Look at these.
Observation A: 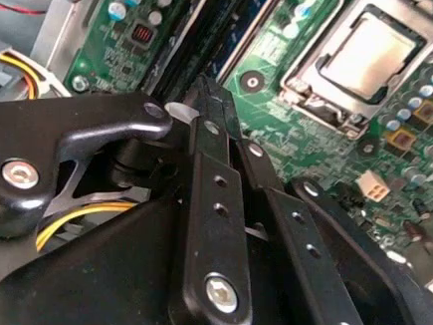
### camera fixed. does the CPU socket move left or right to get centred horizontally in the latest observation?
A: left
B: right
A

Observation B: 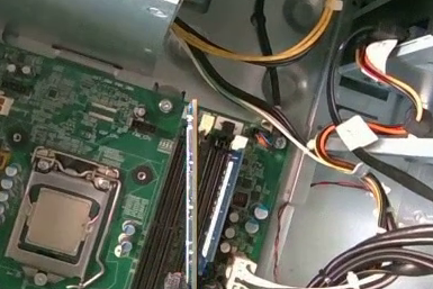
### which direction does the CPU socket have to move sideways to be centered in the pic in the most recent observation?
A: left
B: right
B

